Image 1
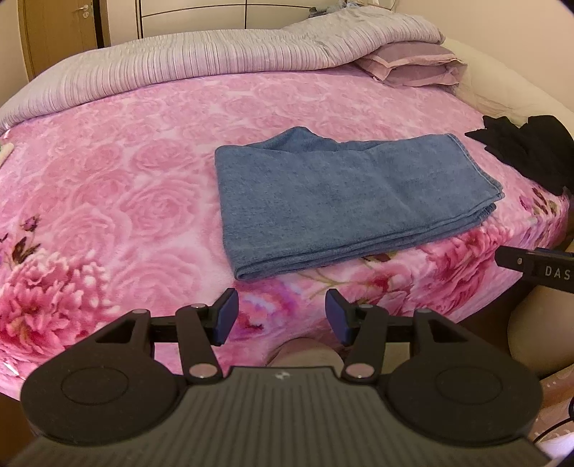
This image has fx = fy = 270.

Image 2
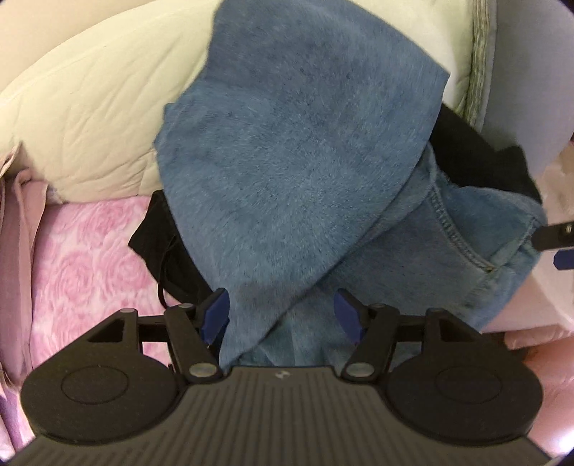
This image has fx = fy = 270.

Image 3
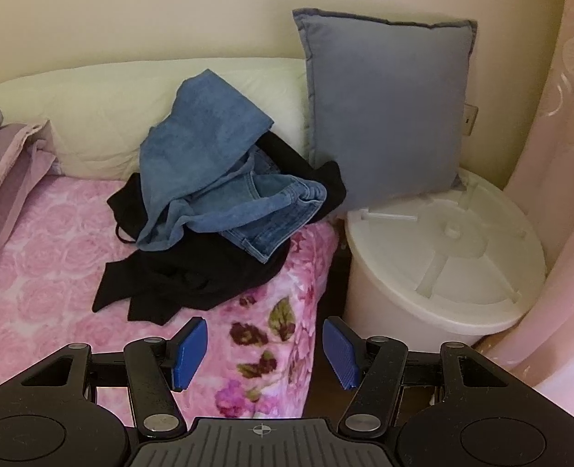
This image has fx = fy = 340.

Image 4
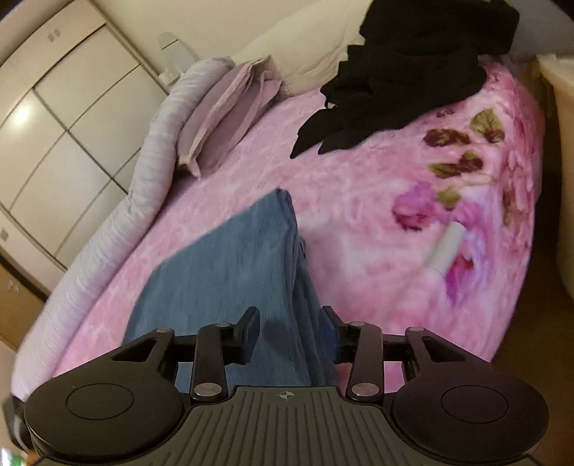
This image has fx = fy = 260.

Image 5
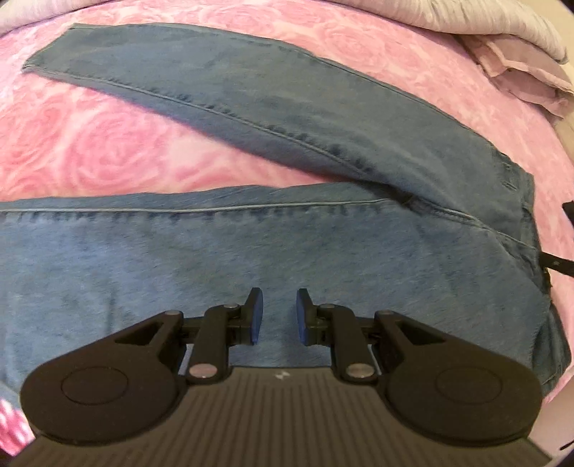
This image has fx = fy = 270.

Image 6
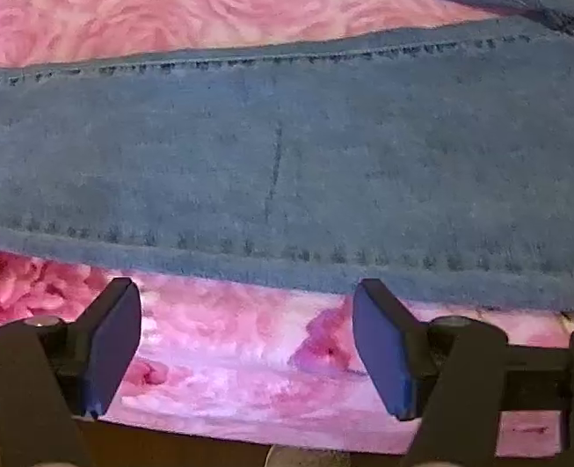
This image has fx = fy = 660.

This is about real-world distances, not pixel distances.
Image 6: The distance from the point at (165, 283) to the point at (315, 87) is 18.5 cm.
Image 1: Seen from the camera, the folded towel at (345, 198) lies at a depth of 35.5 cm.
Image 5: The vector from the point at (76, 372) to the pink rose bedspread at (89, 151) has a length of 22.6 cm.
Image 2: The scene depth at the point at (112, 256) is 33.5 cm.
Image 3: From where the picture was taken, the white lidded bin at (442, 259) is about 63.1 cm away.
